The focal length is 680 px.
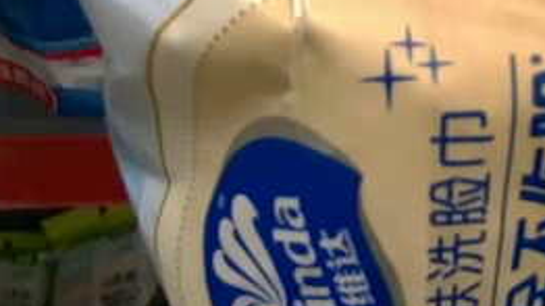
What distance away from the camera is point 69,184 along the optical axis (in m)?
0.389

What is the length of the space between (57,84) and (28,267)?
434 millimetres

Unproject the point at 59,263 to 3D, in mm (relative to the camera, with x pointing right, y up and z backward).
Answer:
(-225, -120, -766)

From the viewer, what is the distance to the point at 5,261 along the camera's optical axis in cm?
76.3

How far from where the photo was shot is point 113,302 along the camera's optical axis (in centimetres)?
69.6

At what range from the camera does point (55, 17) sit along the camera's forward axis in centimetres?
35.8

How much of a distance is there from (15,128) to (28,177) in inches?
1.06

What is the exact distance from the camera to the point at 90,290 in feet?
2.355

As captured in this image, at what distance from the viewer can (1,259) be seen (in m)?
0.767

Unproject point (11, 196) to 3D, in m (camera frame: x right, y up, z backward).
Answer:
(-0.137, -0.024, -0.386)

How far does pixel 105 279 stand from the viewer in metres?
0.718

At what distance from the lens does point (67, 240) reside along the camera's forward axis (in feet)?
2.542
